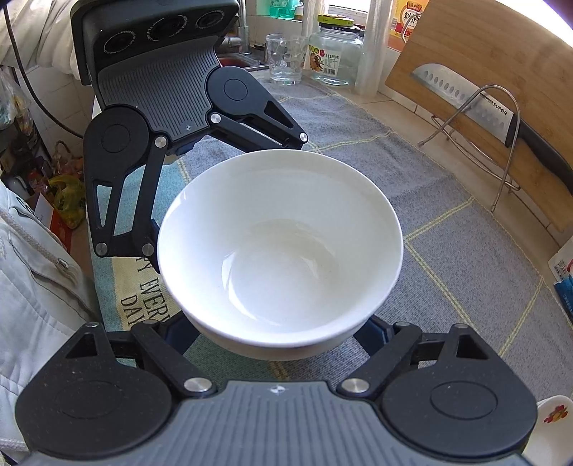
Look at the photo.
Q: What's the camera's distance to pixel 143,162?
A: About 13.5cm.
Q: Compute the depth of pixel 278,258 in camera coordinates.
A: About 14.9cm.
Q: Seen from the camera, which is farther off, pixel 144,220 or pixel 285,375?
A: Pixel 285,375.
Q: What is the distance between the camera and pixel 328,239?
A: About 14.4cm.
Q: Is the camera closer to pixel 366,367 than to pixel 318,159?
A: Yes.
